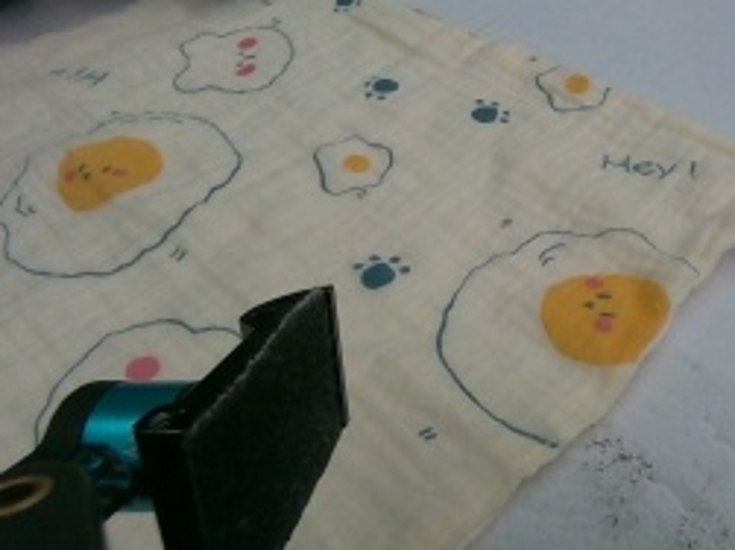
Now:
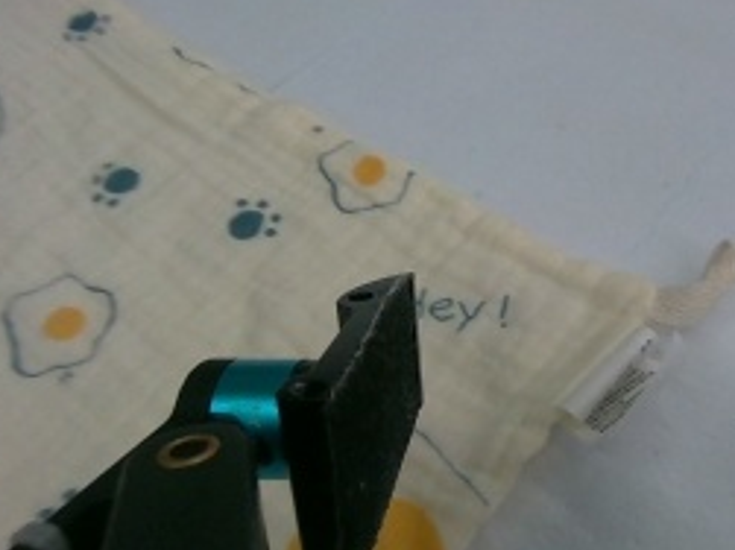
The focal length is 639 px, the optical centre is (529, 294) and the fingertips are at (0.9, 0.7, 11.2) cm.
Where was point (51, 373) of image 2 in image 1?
[350, 191]
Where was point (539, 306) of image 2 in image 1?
[720, 166]
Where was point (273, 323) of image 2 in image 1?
[514, 170]
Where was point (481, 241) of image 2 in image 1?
[669, 130]
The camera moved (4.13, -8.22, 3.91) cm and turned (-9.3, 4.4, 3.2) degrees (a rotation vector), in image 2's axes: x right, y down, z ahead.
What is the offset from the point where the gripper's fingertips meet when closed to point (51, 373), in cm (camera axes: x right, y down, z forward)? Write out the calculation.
In image 1: (350, 191)
Lens distortion: small
With the camera's turn undone = (350, 191) rotated by (9.3, -4.4, -3.2) degrees = (278, 89)
Disparity in y = 89 - 373 = -284 px
Pixels from centre = 89 - 294 = -205 px
Depth = (focal length * move down - pixels from centre * move ahead) / disparity = (639 * (-8.22) - (-205) * 3.91) / (-284) = (-5252.58 - (-801.55)) / (-284) = -4451.03 / (-284) = 15.7 cm
Right of the camera ≈ -11.9 cm
Down from the camera ≈ 1.9 cm
From the fingertips = (right, down, depth) - fingertips = (-11.9, 1.9, 15.7) - (0.9, 0.7, 11.2) = (-12.8, 1.2, 4.5) cm
If I closed now, would that point be between the fingertips? no
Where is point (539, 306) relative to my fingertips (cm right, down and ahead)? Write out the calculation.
In image 1: (720, 166)
Lens distortion: small
With the camera's turn undone = (720, 166) rotated by (9.3, -4.4, -3.2) degrees = (665, 48)
Disparity in y = 48 - 306 = -258 px
Pixels from centre = 48 - 294 = -246 px
Depth = (focal length * move down - pixels from centre * move ahead) / disparity = (639 * (-8.22) - (-246) * 3.91) / (-258) = (-5252.58 - (-961.86)) / (-258) = -4290.72 / (-258) = 16.6 cm
Right of the camera = (x - centre x) * depth / focal length = (539 - 529) * 16.6 / 639 = 0.3 cm
Down from the camera = (y - centre y) * depth / focal length = (306 - 294) * 16.6 / 639 = 0.3 cm
From the fingertips = (right, down, depth) - fingertips = (0.3, 0.3, 16.6) - (0.9, 0.7, 11.2) = (-0.6, -0.4, 5.4) cm
If I closed now, would that point be between the fingertips? no
